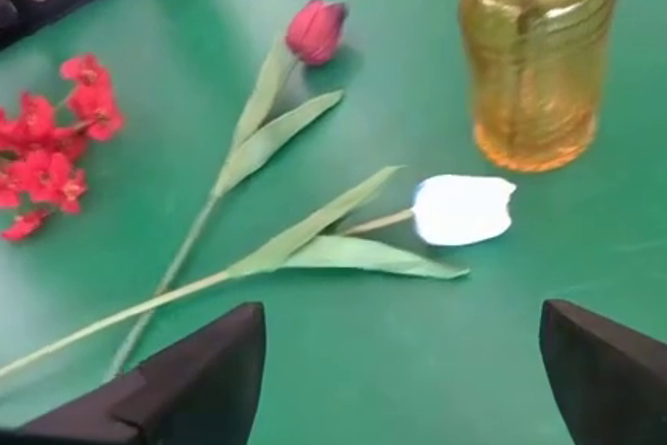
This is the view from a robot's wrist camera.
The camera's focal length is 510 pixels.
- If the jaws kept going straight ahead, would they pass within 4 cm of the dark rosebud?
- no
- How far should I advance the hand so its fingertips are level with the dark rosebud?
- around 26.8 cm
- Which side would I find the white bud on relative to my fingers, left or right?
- right
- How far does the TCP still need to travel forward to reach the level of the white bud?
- around 14.0 cm
